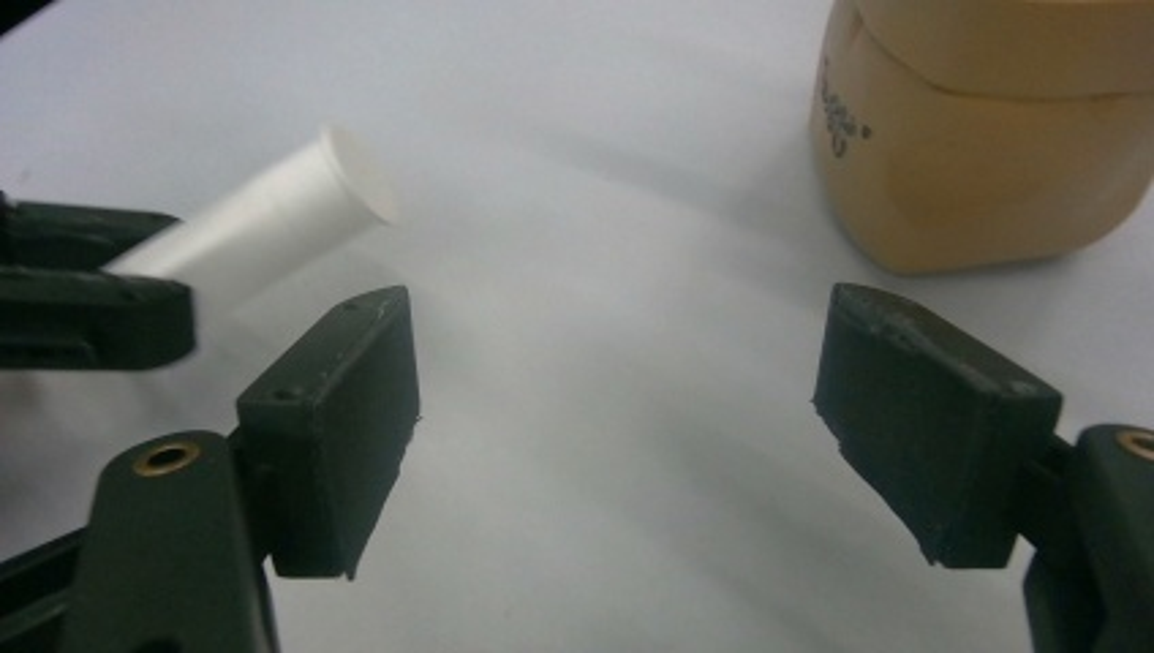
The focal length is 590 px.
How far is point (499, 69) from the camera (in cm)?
23.5
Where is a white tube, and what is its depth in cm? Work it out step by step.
Position in the image: (319, 197)
Edge pixels: (228, 195), (279, 276)
Apparent size = sqrt((279 - 228)^2 + (276 - 195)^2) = 96 px
Actual size: about 2.1 cm
Depth = focal length * actual size / apparent size = 590 * 2.1 / 96 = 12.9 cm
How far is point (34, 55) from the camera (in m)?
0.33
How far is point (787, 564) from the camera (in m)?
0.13
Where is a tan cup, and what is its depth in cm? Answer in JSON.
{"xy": [983, 115], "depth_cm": 10.6}
